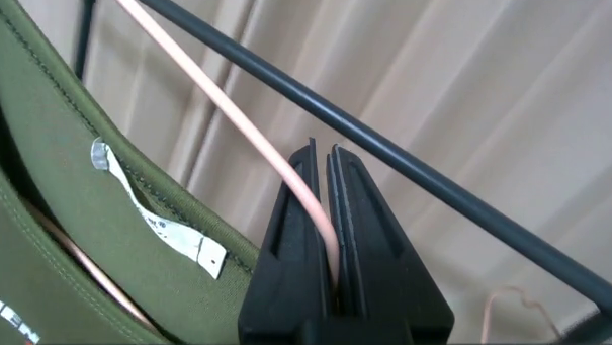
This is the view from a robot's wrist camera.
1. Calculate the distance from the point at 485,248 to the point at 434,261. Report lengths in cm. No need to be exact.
9cm
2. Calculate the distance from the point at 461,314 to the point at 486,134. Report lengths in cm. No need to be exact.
38cm
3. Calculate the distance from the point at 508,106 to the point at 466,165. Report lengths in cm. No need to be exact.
11cm
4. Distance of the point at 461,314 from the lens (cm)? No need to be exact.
65cm
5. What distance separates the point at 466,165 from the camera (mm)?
519mm
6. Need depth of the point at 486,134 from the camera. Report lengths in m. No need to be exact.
0.49m
